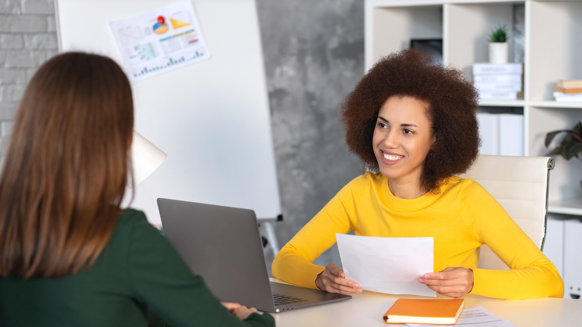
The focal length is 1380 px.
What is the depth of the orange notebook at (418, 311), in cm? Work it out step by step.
Opposite edges: (386, 311), (462, 311)
Real size ≈ 21.8 cm
Size in the image = 462 - 386 = 76 px
Depth = focal length * real size / size in the image = 1380 * 21.8 / 76 = 395.8 cm
